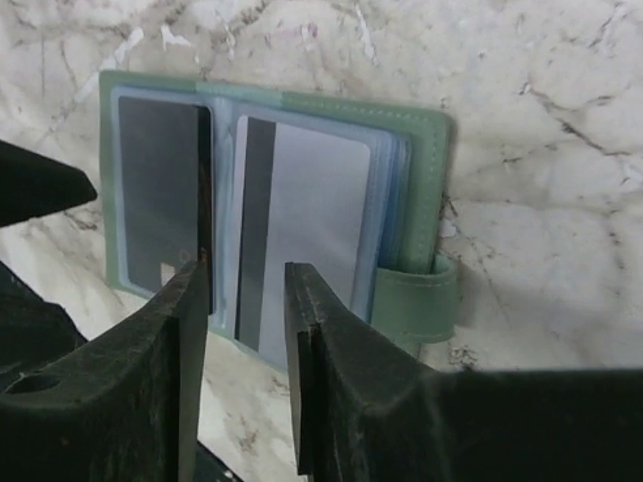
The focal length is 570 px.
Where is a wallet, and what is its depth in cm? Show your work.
Location: (259, 179)
Edge pixels: (260, 356), (290, 91)
Apparent size = √((290 - 260)² + (356 - 91)²) = 267 px
Actual size ≈ 9.7 cm
Distance from the camera = focal length · actual size / apparent size = 570 · 9.7 / 267 = 20.7 cm
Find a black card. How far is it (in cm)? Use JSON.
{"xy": [164, 127], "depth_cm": 22.6}
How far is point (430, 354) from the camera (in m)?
0.180
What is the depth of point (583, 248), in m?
0.146
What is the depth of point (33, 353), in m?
0.144
